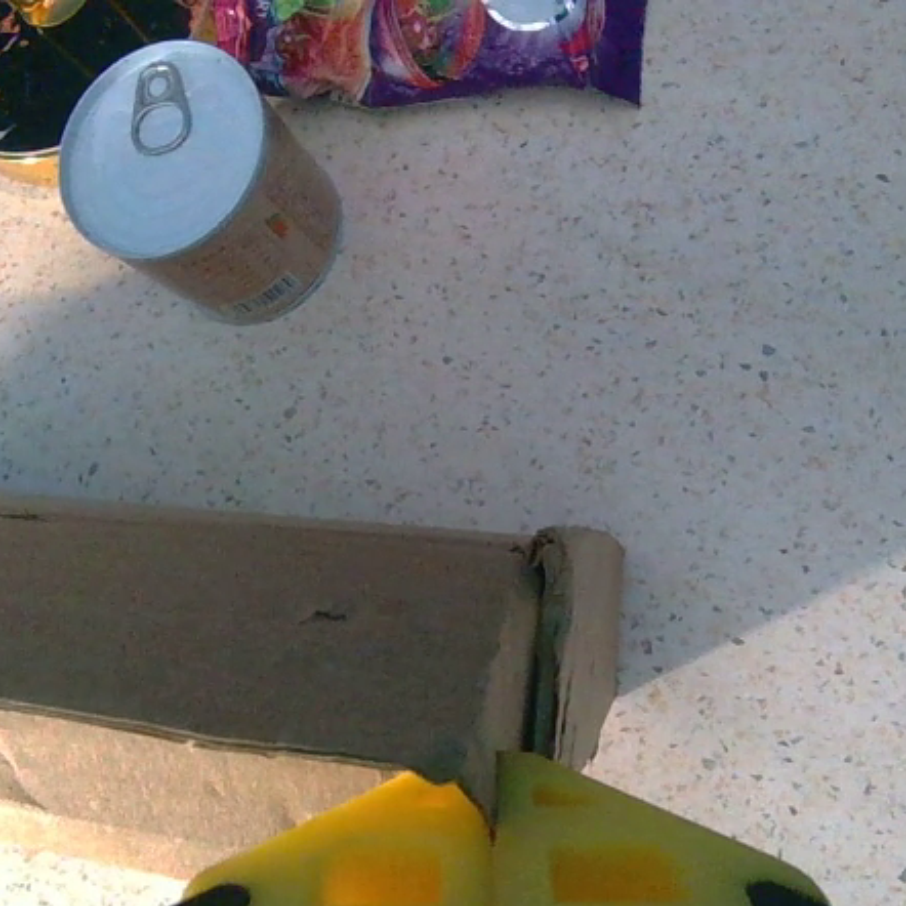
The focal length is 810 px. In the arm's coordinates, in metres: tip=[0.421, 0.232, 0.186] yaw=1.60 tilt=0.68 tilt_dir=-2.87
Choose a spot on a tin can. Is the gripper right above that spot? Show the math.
Tin can: pixel (195, 185)
Going straight down, the gripper lands at: (597, 707)
Gap right in the image ≈ -0.116 m
Gap up in the image ≈ 0.163 m
Image right, in the arm's axes = (cos(yaw), sin(yaw)) = (cos(1.60), sin(1.60)) = (-0.029, 1.000)
Image up, in the arm's axes = (-sin(yaw), cos(yaw)) = (-1.000, -0.029)
Move = gap right × image right + gap up × image up = -0.116 × (-0.029, 1.000) + 0.163 × (-1.000, -0.029) = (-0.160, -0.121) m
New position = tip + move = (0.421, 0.232) + (-0.160, -0.121) = (0.261, 0.111) m
Length of the move = √((-0.160)² + (-0.121)²) = 0.201 m
Lined up (within 0.02 m)? 0.201 ≥ 0.02, so no
